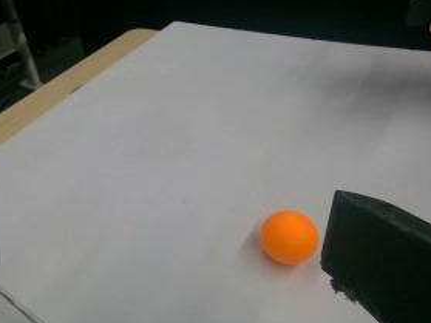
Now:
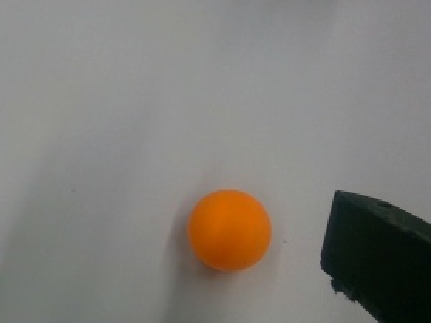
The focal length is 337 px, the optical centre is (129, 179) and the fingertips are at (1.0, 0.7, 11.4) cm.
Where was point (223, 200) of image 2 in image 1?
[284, 215]
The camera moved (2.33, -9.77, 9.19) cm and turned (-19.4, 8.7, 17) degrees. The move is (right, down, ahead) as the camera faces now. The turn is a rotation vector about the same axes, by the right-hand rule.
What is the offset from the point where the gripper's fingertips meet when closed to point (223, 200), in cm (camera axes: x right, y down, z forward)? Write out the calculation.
In image 1: (284, 215)
Lens distortion: small
Corrected for the turn = (284, 215) rotated by (19.4, -8.7, -17) degrees = (218, 62)
Disparity in y = 62 - 200 = -138 px
Pixels from centre = 62 - 179 = -117 px
Depth = (focal length × move down - pixels from centre × move ahead) / disparity = (337 × (-9.77) - (-117) × 9.19) / (-138) = (-3292.49 - (-1075.23)) / (-138) = -2217.26 / (-138) = 16.1 cm
Right of the camera = (x - centre x) × depth / focal length = (223 - 129) × 16.1 / 337 = 4.5 cm
Down from the camera = (y - centre y) × depth / focal length = (200 - 179) × 16.1 / 337 = 1.0 cm
Offset = (right, down, depth) - fingertips = (4.5, 1.0, 16.1) - (1.0, 0.7, 11.4) = (3.5, 0.3, 4.7) cm
Between the fingers? no
